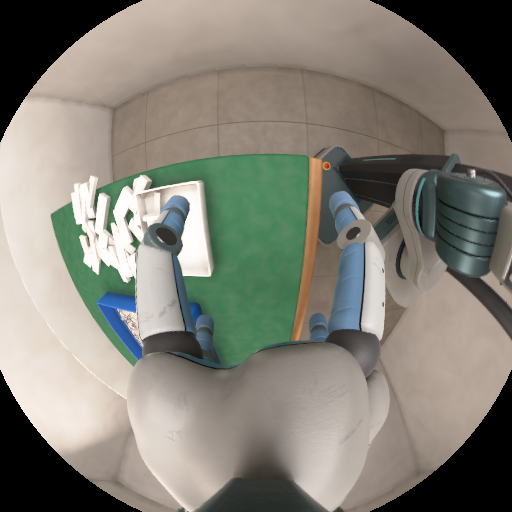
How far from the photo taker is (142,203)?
39.3cm

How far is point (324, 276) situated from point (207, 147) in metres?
1.372

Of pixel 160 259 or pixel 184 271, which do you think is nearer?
pixel 160 259

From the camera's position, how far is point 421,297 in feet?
4.409

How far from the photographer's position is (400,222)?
218mm

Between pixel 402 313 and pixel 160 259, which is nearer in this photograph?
pixel 160 259

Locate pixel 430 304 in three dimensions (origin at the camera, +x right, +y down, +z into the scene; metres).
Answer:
(2.076, 0.577, 1.170)

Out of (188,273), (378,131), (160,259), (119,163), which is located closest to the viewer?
(160,259)

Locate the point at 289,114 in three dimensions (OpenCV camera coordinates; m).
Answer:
(0.224, -0.946, 0.834)

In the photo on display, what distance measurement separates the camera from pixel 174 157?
973 millimetres

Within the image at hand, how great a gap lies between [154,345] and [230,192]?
0.411 metres

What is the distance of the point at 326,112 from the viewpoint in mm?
800

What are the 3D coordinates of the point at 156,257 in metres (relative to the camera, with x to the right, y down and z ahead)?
(-0.042, 0.001, 0.063)

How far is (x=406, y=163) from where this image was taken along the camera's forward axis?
0.987ft

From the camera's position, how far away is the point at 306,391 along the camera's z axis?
22mm

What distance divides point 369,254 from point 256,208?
0.386 meters

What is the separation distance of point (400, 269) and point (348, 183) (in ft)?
2.209

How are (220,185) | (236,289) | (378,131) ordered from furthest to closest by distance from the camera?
(378,131) > (236,289) > (220,185)

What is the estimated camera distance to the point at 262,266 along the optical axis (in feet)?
1.630

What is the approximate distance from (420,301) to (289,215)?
7.552ft

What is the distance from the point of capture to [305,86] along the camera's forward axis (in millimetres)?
713

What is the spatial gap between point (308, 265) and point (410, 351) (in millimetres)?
2427

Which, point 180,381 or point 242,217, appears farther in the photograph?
point 242,217
